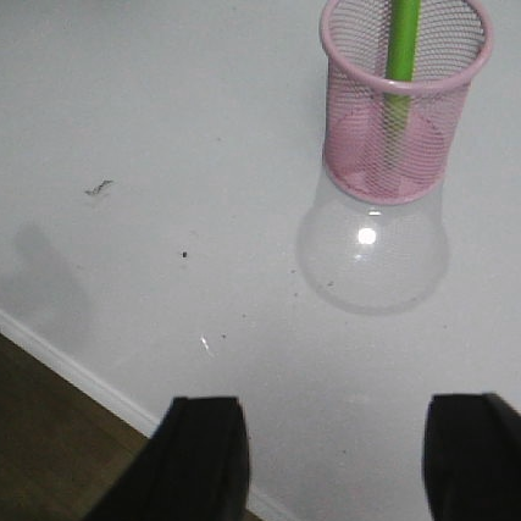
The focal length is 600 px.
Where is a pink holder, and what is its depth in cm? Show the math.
Pixel: (389, 128)
Endpoints: (327, 101), (464, 101)
Size in pixels = 464 - 327 = 137 px
Physical size ≈ 7.3 cm
Depth = focal length · physical size / size in pixels = 600 · 7.3 / 137 = 32.0 cm
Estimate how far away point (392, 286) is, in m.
0.349
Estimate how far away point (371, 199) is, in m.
0.374
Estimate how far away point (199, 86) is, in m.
0.422
